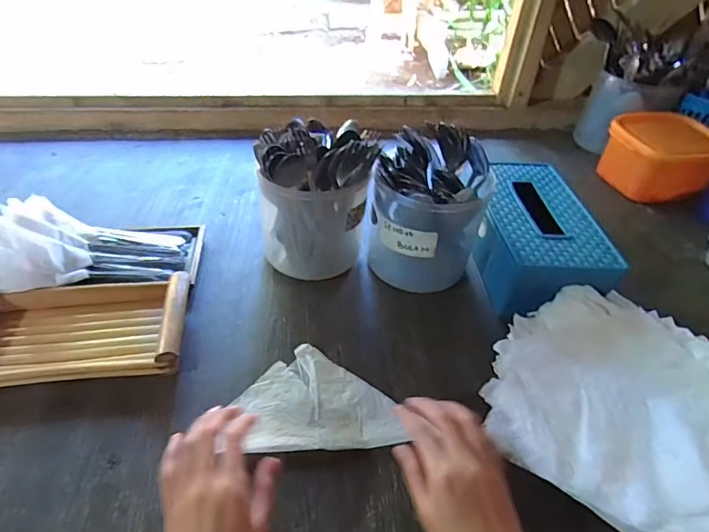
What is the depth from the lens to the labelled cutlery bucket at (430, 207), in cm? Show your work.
Opposite edges: (430, 125), (430, 293)
Real size across the line of sight ≈ 21.3 cm
Apparent size = 293 − 125 = 168 px
Focal length ≈ 430 px
Depth = focal length × real size ÷ apparent size = 430 × 21.3 ÷ 168 = 54.5 cm
